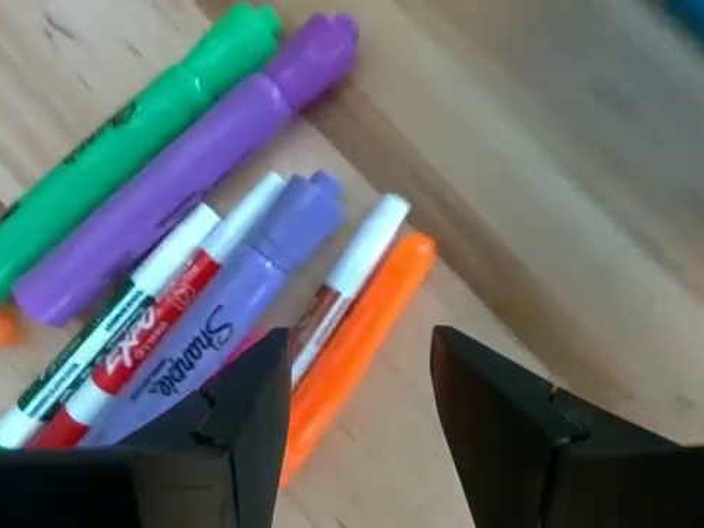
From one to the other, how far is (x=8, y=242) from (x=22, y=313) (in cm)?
2.5

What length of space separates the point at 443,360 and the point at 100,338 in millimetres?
100

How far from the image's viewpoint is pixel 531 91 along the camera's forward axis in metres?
0.144

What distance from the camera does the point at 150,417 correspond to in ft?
0.416

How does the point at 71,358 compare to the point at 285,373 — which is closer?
the point at 285,373

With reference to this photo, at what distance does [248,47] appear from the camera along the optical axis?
135 millimetres

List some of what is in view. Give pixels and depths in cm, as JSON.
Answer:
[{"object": "orange marker", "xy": [348, 352], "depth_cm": 13.5}]

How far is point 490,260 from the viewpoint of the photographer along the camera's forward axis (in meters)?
0.142

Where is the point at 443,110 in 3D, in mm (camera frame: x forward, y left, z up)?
(144, -27, 46)

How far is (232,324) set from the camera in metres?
0.129

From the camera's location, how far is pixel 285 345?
0.312 feet

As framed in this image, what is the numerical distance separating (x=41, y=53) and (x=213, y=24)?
2.26 inches

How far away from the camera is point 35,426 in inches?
5.25

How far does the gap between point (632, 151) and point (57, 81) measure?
0.178m

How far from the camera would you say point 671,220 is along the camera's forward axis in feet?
0.464

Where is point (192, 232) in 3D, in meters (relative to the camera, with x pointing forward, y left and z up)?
(0.137, 0.047, 0.009)
